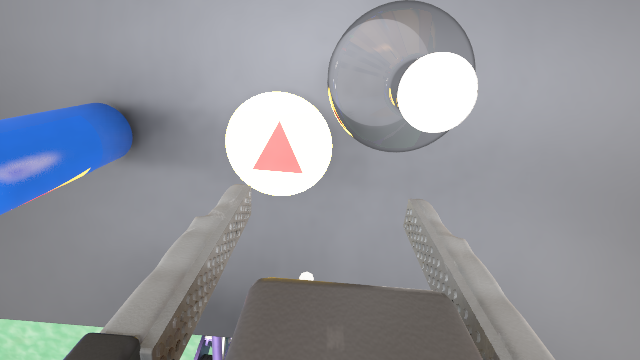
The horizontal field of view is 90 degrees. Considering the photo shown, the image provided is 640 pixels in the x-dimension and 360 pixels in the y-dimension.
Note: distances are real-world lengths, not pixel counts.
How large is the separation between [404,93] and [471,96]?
0.03m

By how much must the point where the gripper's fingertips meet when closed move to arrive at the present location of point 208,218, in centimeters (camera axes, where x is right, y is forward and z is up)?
(-4.9, -4.1, -0.2)

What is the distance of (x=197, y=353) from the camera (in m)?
0.92

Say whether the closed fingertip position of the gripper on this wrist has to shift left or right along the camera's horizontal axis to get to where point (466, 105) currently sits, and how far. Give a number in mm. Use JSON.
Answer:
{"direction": "right", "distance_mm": 55}

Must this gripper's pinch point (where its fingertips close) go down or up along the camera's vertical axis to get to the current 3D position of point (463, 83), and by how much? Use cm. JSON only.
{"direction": "up", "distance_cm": 5.2}

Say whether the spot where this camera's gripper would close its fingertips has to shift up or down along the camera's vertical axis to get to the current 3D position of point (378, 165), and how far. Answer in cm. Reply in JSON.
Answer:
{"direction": "up", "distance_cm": 2.8}

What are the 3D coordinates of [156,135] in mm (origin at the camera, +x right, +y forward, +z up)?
(-160, 313, 44)

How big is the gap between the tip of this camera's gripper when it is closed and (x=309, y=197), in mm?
165

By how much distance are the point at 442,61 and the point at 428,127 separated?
0.03 m

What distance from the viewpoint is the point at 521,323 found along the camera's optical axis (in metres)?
0.09

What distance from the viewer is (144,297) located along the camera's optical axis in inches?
3.36

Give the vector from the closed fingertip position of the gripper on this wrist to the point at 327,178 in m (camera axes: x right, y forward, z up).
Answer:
(0.003, 0.157, 0.015)

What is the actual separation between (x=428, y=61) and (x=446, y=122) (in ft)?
0.09

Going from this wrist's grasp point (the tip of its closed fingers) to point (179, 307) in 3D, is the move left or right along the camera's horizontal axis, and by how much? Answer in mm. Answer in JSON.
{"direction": "left", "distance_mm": 42}

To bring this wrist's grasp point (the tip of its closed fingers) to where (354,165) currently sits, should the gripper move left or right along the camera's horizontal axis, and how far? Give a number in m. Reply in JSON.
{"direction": "right", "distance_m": 0.030}

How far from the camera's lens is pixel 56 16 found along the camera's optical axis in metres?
0.28

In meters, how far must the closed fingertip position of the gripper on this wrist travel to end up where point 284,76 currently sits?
0.17

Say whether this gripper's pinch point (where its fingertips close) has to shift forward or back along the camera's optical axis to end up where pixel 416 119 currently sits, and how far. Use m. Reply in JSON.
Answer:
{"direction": "back", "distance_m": 0.035}

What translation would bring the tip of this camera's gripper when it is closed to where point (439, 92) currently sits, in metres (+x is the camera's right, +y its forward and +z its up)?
(0.044, -0.039, 0.049)

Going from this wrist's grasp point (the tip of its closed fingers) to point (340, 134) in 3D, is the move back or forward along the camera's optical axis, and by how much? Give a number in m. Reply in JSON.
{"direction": "forward", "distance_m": 0.140}
